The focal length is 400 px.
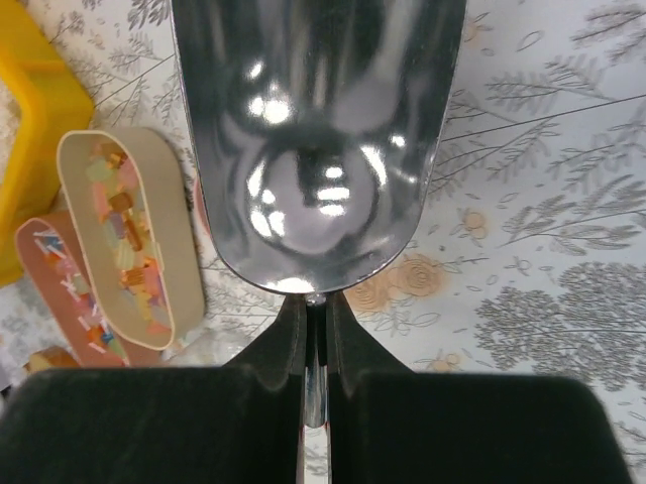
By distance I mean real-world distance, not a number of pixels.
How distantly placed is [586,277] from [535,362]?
2.45 inches

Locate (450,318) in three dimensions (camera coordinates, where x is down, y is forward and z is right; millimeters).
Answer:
(46, 254, 82)

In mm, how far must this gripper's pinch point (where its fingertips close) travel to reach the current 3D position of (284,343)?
58

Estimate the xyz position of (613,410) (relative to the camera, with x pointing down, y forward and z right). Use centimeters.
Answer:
(9.5, 22.6, 16.7)

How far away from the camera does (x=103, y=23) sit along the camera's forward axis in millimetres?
303

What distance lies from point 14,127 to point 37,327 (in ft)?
1.190

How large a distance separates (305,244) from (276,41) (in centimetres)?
4.6

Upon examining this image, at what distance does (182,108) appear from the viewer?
0.295 meters

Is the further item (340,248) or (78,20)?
(78,20)

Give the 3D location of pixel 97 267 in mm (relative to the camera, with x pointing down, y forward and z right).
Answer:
(19, 360, -207)

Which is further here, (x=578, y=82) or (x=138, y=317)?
(x=138, y=317)

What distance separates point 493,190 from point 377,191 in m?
0.144

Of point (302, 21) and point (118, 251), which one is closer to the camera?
point (302, 21)

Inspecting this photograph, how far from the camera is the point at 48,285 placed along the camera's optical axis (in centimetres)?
42.5

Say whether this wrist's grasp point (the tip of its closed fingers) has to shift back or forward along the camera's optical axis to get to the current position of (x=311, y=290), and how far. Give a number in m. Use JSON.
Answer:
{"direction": "back", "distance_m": 0.041}

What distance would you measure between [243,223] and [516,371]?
22.1 cm

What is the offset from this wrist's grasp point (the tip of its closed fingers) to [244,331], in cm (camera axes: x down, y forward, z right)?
(5.6, 20.4, -6.9)

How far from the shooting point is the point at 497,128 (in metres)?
0.204

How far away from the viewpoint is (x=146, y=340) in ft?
1.190

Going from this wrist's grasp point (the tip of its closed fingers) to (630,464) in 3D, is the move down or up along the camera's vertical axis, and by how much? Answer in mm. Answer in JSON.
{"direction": "down", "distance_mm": 110}

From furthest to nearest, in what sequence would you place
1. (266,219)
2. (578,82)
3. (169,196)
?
1. (169,196)
2. (578,82)
3. (266,219)

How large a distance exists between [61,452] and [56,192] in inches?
17.79

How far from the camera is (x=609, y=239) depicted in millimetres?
197

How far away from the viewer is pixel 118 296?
1.247ft

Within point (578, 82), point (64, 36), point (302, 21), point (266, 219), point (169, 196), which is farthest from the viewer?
point (64, 36)

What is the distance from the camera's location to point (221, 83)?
80 millimetres

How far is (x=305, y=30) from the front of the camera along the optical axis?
7.5 centimetres
